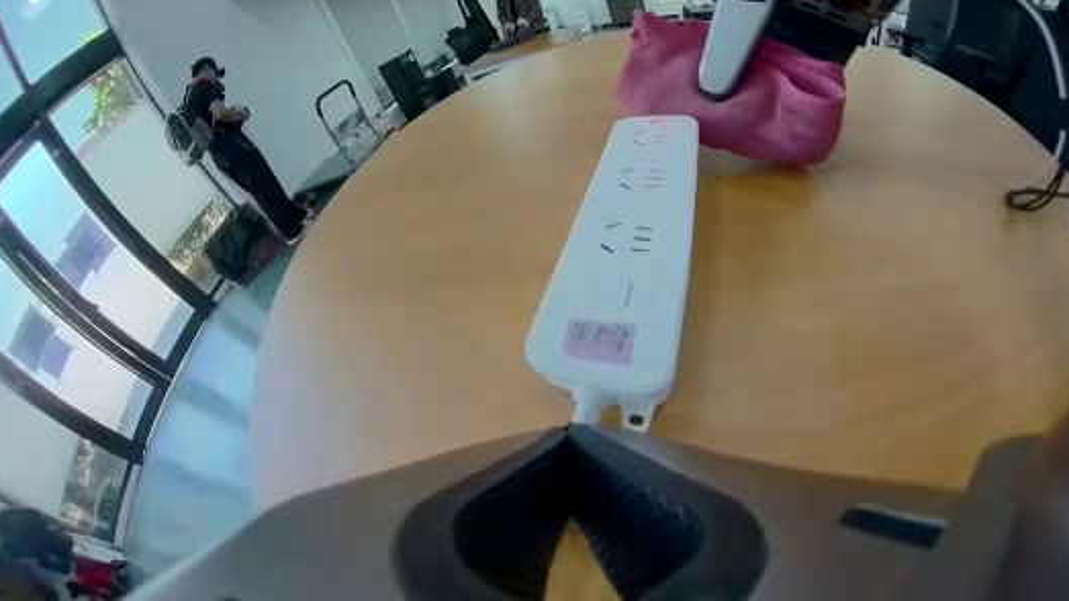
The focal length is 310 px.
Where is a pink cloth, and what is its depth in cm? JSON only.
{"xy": [787, 105], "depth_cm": 14.4}
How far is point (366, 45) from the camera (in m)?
3.287
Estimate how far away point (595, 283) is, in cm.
12.4
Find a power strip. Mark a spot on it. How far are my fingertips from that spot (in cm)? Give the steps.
Where the fingertips would meet: pixel (591, 417), depth ~ 11.0 cm
Power strip: pixel (601, 358), depth ~ 11.7 cm
Forward = object depth - fingertip depth = 11.7 - 11.0 = 0.7 cm
Right of the fingertips ~ 0.4 cm
Down from the fingertips ~ -2.1 cm
Straight-line distance = sqrt(forward**2 + right**2 + down**2) = sqrt(0.7**2 + 0.4**2 + (-2.1)**2) = 2.2 cm
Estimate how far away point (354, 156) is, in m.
2.391
